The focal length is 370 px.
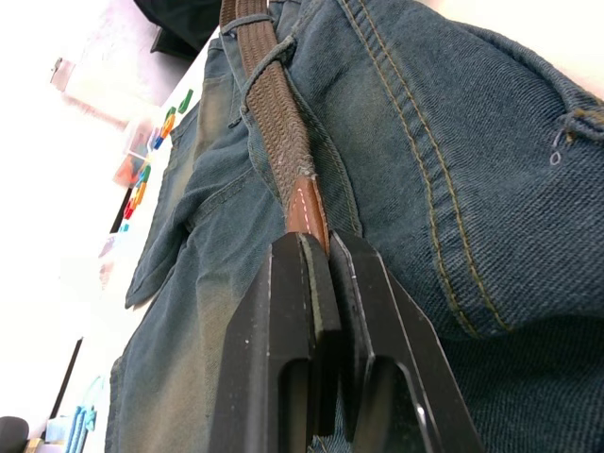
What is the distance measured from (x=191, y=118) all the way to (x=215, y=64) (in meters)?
0.120

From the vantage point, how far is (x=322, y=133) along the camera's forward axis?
0.529 ft

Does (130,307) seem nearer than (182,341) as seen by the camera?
No

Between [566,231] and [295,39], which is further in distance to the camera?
[295,39]

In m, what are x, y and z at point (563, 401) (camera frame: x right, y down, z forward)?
(0.057, 0.038, 0.077)

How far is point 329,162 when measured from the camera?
15.3 centimetres

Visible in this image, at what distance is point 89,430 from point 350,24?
17.34 inches

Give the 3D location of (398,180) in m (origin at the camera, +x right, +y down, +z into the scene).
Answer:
(0.033, -0.015, 0.121)

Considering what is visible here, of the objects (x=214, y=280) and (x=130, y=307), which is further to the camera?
(x=130, y=307)

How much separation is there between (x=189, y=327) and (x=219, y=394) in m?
0.215

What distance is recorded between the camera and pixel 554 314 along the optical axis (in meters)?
0.072

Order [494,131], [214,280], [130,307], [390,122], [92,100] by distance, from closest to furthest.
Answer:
1. [494,131]
2. [390,122]
3. [214,280]
4. [130,307]
5. [92,100]

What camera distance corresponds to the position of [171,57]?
88.6 cm

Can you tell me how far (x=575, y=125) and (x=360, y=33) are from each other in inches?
4.58

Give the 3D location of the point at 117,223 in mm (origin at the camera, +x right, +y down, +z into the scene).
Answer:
(-333, -4, 687)

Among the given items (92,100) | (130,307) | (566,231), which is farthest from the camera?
(92,100)

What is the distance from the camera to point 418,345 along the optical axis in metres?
0.059

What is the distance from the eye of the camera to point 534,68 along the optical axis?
0.335 feet

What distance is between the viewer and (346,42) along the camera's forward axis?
17.4 cm

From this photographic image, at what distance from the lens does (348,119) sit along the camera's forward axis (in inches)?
6.24

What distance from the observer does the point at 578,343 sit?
76mm

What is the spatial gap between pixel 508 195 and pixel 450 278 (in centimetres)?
2.4

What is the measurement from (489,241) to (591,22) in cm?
8.1
